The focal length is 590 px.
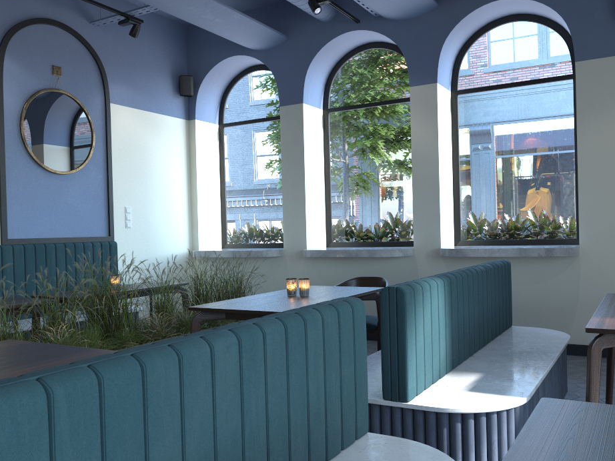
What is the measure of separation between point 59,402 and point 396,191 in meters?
5.97

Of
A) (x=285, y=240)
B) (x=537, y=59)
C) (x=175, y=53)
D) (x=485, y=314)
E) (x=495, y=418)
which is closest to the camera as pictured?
(x=495, y=418)

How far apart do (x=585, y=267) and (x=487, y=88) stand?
2.14 m

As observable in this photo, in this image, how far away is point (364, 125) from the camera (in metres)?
6.99

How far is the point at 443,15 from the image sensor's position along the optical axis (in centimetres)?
598

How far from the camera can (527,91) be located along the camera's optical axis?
6.06 meters

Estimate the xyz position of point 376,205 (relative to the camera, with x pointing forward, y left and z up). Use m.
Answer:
(6.92, -0.81, 0.29)

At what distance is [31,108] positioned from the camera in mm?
5744

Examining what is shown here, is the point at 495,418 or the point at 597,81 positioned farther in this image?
the point at 597,81

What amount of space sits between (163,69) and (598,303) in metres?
5.52

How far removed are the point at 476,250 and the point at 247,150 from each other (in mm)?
3536

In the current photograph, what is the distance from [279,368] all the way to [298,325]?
0.50 ft

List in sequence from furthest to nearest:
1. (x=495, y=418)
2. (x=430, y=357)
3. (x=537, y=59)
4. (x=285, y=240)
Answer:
(x=285, y=240) > (x=537, y=59) > (x=430, y=357) > (x=495, y=418)

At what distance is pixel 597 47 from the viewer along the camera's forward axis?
17.3ft

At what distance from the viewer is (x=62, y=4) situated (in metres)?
6.10

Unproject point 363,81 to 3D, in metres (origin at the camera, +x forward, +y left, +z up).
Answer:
(6.99, -0.66, 1.76)

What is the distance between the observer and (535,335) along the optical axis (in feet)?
13.2

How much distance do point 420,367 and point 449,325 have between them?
18.2 inches

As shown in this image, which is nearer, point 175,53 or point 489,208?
point 489,208

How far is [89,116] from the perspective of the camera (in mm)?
6310

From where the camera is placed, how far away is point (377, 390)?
274 centimetres

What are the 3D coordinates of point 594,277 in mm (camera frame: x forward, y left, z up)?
(5306, -2595, -422)

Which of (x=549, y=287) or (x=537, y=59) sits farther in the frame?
(x=537, y=59)
